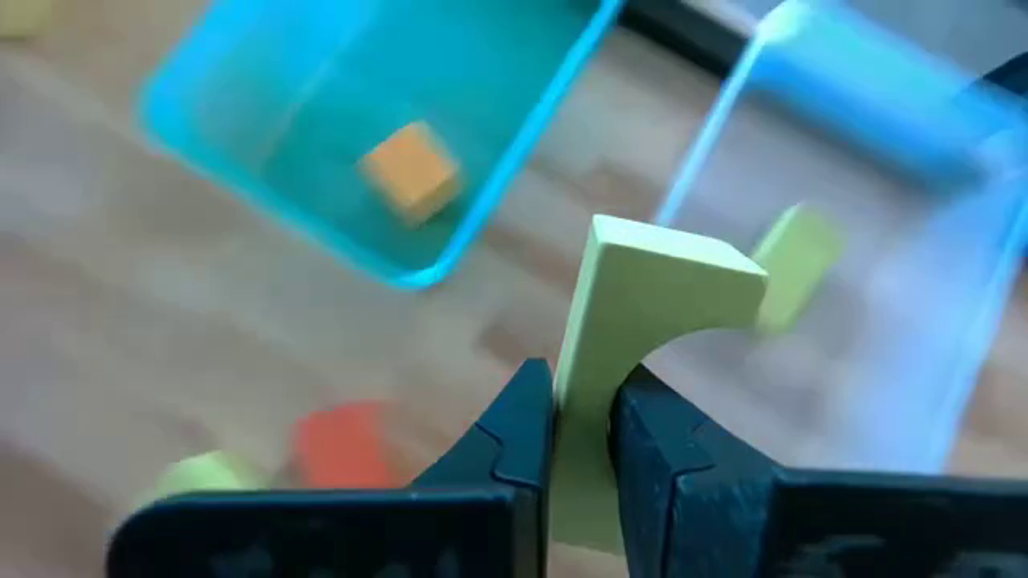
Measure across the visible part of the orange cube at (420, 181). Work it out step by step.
Real span ≈ 4.0 cm
Edges: (386, 138), (443, 209)
Span in pixels = √((443 − 386)² + (209 − 138)²) = 91 px
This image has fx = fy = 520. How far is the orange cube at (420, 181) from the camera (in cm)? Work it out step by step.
Depth = focal length × real span / span in pixels = 520 × 4.0 / 91 = 22.9 cm
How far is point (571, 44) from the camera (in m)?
0.274
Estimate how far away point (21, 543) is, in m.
0.217
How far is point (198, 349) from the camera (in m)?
0.236
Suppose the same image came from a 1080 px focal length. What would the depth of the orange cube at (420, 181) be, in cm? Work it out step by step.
Depth = focal length × real span / span in pixels = 1080 × 4.0 / 91 = 47.5 cm
